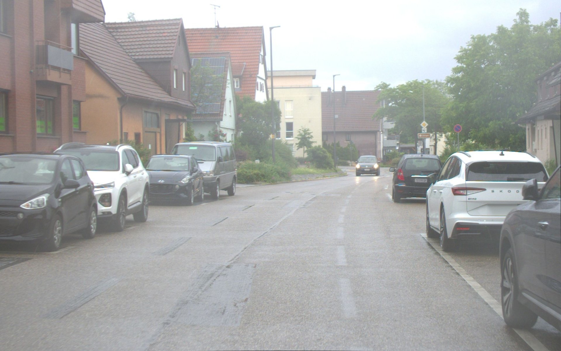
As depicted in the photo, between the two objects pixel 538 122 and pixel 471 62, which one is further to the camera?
pixel 471 62

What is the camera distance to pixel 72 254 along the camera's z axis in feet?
49.3

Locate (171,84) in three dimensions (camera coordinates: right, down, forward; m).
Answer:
(-5.73, -4.63, 53.34)

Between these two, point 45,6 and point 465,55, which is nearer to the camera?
point 45,6

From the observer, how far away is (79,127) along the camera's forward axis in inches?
1429

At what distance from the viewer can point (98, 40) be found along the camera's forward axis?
1852 inches

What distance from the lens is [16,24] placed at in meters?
30.8

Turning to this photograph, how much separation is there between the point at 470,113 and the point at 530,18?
7.17 m

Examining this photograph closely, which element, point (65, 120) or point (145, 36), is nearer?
point (65, 120)

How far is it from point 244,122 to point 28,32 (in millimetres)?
44153

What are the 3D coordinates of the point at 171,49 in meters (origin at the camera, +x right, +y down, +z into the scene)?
(-5.75, -6.51, 53.52)

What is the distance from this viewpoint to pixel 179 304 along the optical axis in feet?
34.2

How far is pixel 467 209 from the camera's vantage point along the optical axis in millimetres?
15187

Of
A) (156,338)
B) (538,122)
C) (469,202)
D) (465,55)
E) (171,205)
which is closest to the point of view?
(156,338)

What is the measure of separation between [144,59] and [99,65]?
10480mm

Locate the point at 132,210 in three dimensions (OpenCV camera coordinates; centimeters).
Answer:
(-284, 74, 1952)

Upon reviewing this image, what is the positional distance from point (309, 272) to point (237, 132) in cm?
5960

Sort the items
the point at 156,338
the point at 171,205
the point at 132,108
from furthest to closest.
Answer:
the point at 132,108 > the point at 171,205 > the point at 156,338

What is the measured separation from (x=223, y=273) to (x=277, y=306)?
297cm

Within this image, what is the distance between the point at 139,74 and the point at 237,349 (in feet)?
136

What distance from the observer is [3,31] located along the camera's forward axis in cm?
2987

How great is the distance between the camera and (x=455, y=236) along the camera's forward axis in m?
15.6

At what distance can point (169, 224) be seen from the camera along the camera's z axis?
862 inches
